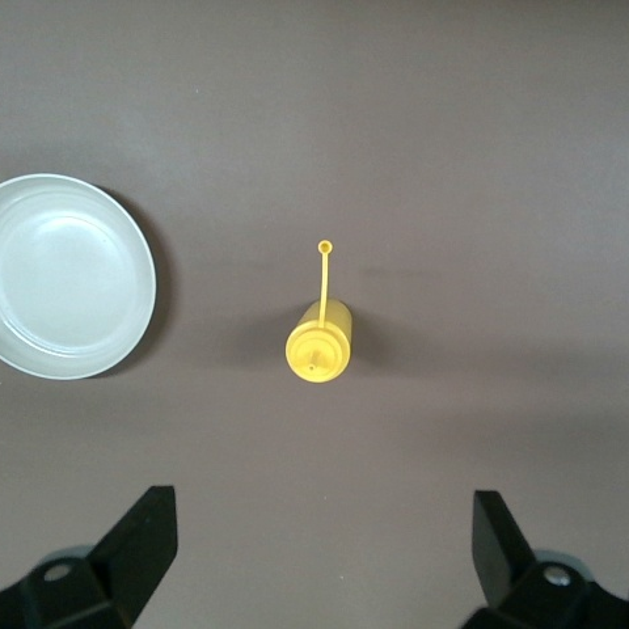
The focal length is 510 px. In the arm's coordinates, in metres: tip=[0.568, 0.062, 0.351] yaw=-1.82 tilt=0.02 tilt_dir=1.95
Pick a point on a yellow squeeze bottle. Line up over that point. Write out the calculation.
Yellow squeeze bottle: at (320, 340)
Going straight down, the gripper lands at: (350, 360)
Error right in the image: about -0.021 m
Error up in the image: about 0.017 m
Image right, in the arm's axes = (cos(yaw), sin(yaw)) = (cos(-1.82), sin(-1.82)) = (-0.247, -0.969)
Image up, in the arm's axes = (-sin(yaw), cos(yaw)) = (0.969, -0.247)
Move = error right * image right + error up * image up = -0.021 * (-0.247, -0.969) + 0.017 * (0.969, -0.247) = (0.022, 0.016) m
Goal = tip + move = (0.568, 0.062) + (0.022, 0.016) = (0.590, 0.078) m
Distance to move = sqrt(0.022^2 + 0.016^2) = 0.027 m
Lined up already (within 0.02 m)? 0.027 >= 0.02, so no
